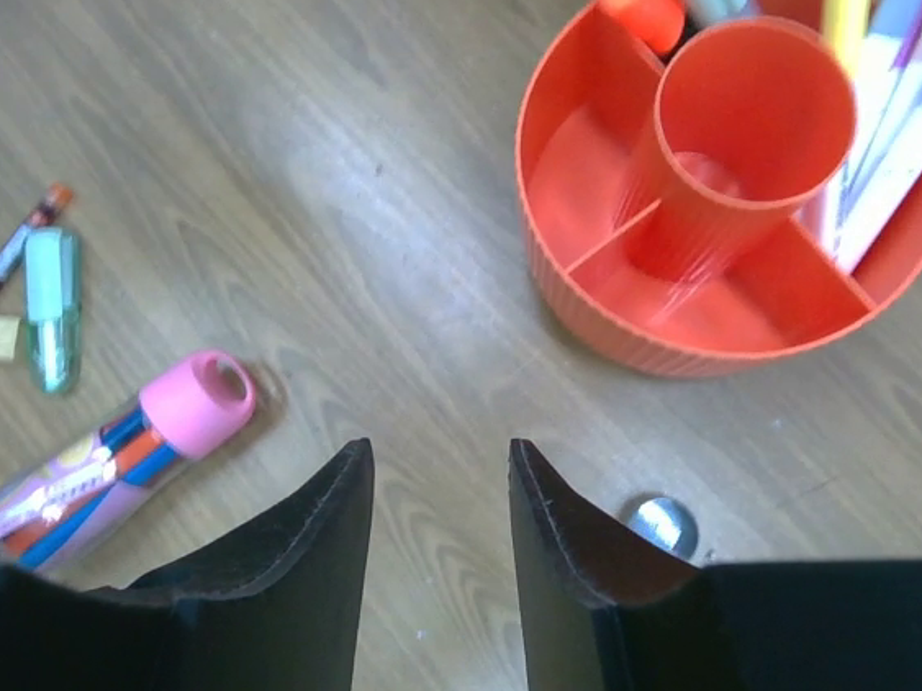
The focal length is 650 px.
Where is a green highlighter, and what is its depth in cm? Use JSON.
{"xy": [53, 248], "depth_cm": 32.8}
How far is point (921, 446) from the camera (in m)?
0.292
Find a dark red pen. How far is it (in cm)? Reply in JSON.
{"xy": [48, 210], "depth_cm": 33.9}
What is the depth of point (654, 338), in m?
0.218
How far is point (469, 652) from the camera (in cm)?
29.9
